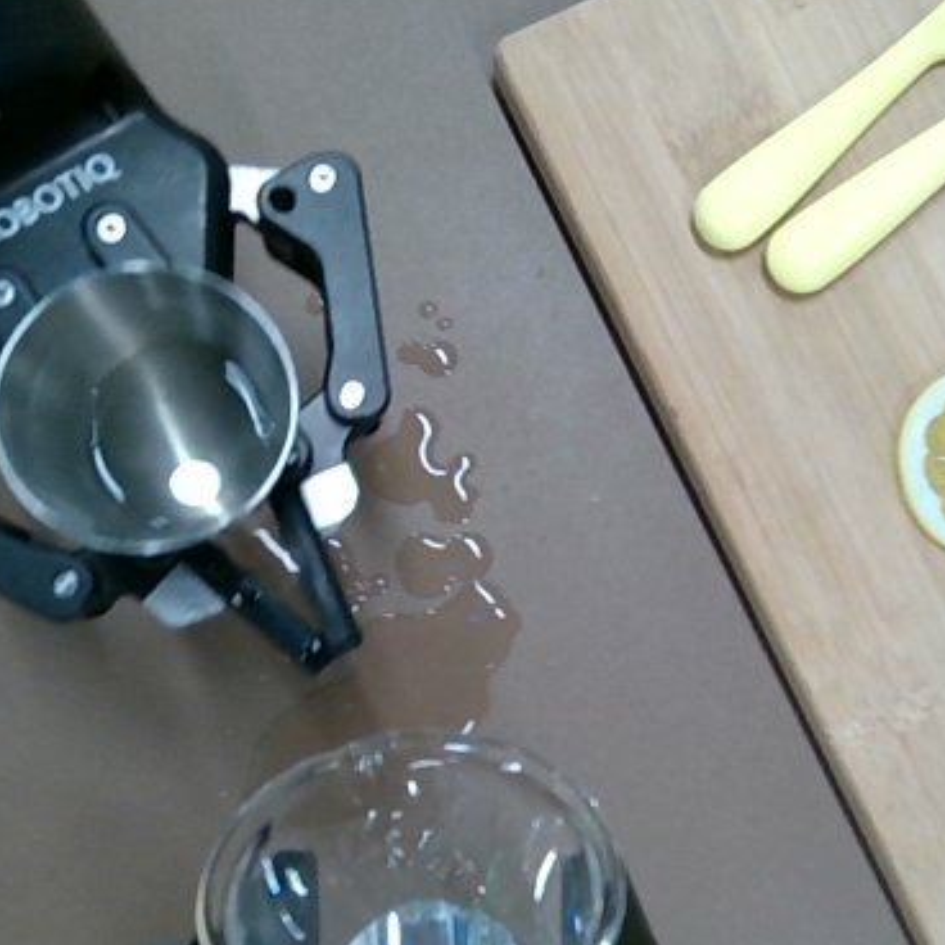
<question>Before the grasp: does the jigger fit within a 0.078m grip aperture? True or false?</question>
<answer>true</answer>
<question>What's the range from the camera to the jigger? Answer in m. Round it. Tell me briefly.</question>
<answer>0.18m from the camera.</answer>
